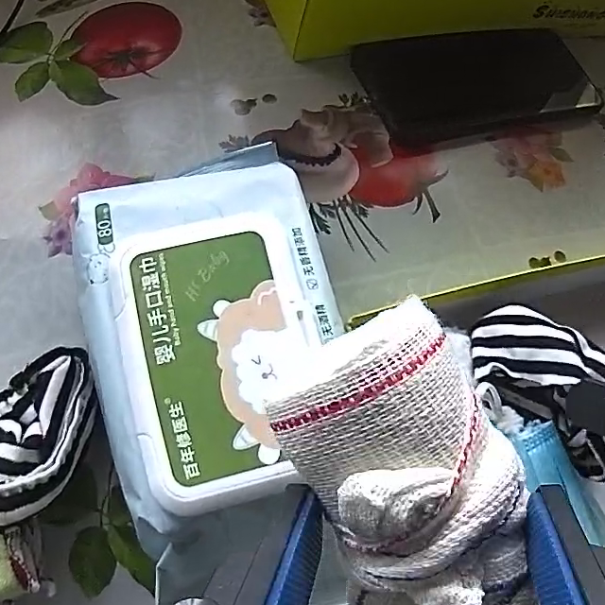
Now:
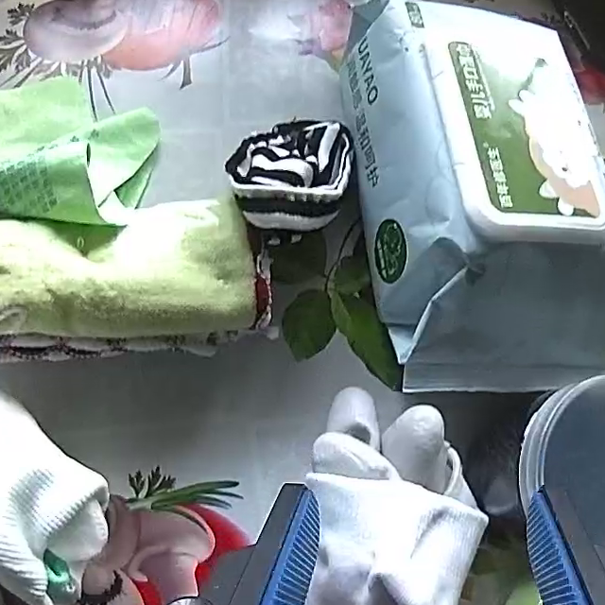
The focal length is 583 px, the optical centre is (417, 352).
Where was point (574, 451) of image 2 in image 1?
out of view
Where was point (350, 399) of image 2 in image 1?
out of view
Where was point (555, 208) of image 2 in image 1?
[254, 459]
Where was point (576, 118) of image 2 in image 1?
[295, 308]
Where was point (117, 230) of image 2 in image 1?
out of view
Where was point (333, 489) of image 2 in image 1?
out of view
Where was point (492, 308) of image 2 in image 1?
[223, 560]
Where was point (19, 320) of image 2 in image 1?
out of view
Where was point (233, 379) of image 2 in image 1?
out of view
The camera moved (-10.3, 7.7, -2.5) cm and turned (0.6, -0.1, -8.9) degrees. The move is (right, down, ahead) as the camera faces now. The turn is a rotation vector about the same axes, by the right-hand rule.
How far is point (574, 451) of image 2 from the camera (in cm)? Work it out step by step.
Same point in image 1: out of view, so can't triangulate
Depth: about 18.7 cm
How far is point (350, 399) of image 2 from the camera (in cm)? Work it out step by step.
Same point in image 1: out of view, so can't triangulate
Depth: about 20.8 cm
